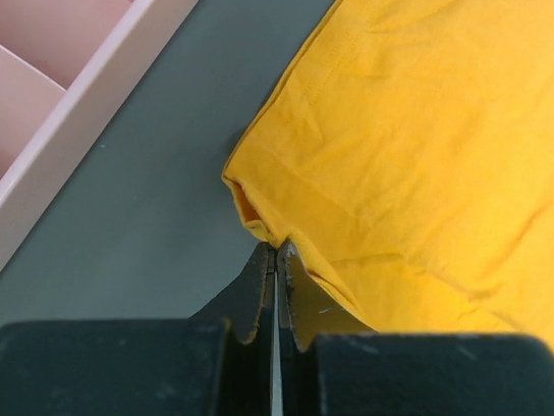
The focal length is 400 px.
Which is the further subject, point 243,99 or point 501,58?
point 501,58

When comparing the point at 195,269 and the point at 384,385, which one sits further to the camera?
the point at 195,269

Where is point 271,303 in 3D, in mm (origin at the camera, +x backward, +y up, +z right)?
(-90, -21, -1)

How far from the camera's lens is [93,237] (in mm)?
218

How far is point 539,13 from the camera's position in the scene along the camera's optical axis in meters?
0.254

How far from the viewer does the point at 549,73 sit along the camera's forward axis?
0.257 metres

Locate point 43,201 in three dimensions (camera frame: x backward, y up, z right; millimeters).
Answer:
(-190, 3, -113)

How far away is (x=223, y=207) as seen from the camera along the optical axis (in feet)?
0.748

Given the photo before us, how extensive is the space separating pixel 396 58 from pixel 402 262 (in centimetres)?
12.4

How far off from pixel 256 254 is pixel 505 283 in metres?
0.207

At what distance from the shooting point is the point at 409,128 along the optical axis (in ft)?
0.794

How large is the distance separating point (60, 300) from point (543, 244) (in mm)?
301

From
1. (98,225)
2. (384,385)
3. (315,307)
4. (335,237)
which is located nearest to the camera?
(384,385)

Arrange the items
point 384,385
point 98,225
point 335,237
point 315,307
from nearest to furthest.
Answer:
point 384,385 < point 315,307 < point 98,225 < point 335,237

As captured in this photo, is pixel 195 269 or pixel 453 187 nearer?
pixel 195 269

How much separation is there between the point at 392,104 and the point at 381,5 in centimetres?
5.9

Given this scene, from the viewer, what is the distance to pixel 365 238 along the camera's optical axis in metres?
0.241

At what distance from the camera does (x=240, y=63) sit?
22.4 centimetres

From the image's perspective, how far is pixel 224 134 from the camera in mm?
226

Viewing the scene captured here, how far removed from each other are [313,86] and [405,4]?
0.256 feet

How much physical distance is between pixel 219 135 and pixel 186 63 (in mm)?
43

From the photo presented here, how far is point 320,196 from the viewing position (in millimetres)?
235

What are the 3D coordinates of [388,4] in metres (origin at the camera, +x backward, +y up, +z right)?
(-0.236, 0.122, 0.067)
